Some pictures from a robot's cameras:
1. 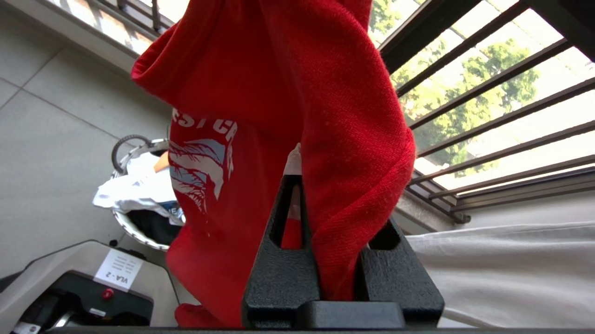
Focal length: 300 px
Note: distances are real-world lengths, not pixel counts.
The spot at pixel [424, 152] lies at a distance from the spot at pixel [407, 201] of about 10.9 in.
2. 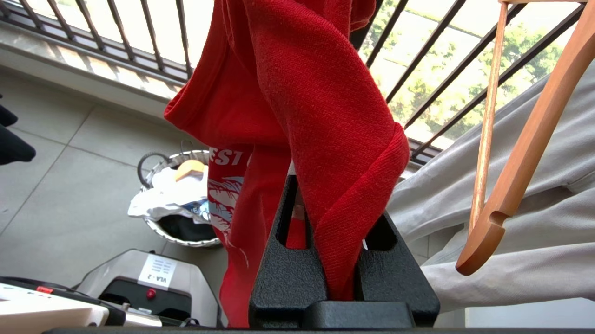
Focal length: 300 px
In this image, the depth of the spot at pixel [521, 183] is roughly 8.6 in.
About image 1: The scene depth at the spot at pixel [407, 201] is 50.8 in.
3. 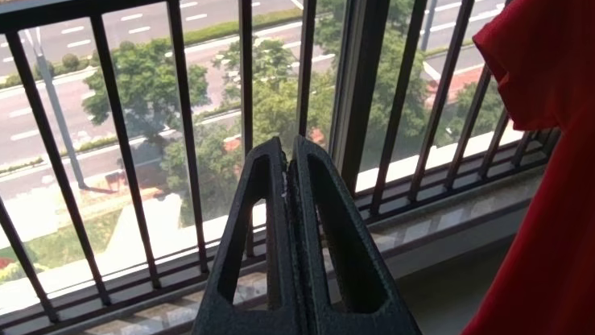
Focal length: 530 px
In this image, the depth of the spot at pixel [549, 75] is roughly 20.0 in.
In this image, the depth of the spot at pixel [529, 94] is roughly 20.5 in.
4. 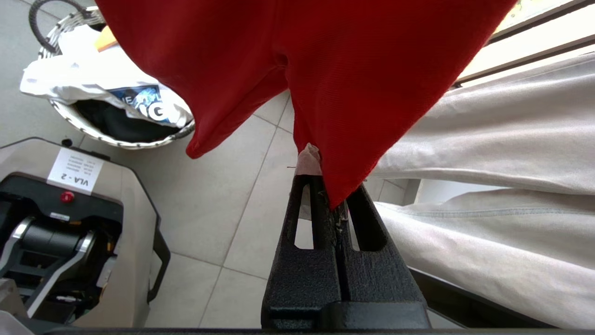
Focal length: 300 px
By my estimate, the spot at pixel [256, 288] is 49.1 in from the camera.
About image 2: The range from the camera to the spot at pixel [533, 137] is 8.6 in.
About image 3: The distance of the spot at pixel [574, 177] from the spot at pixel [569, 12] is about 6.0 in.
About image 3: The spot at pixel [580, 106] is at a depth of 20.0 in.
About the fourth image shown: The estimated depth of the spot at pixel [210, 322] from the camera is 45.8 in.
